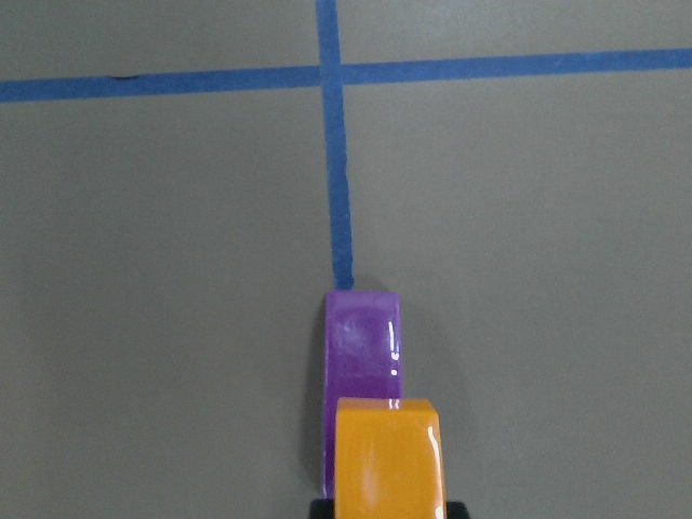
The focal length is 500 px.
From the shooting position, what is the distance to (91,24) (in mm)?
230

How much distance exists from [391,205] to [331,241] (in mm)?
33

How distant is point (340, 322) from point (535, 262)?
0.10 m

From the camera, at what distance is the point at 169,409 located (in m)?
0.22

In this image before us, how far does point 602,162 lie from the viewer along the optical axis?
0.777 feet

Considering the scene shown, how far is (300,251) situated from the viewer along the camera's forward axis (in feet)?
0.75

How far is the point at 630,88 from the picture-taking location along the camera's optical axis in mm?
239

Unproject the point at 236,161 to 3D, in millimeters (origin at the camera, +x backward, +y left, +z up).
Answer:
(-230, 51, 44)

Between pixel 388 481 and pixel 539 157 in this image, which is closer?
pixel 388 481

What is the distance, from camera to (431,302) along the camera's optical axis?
0.23m

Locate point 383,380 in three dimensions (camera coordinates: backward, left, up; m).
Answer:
(-0.198, -0.014, -0.048)

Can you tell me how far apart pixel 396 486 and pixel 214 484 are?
0.10 meters

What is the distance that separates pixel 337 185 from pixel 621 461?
183mm

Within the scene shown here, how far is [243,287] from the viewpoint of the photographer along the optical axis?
228 millimetres

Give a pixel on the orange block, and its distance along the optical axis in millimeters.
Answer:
[388, 455], 165 millimeters

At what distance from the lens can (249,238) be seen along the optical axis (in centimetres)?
22.9
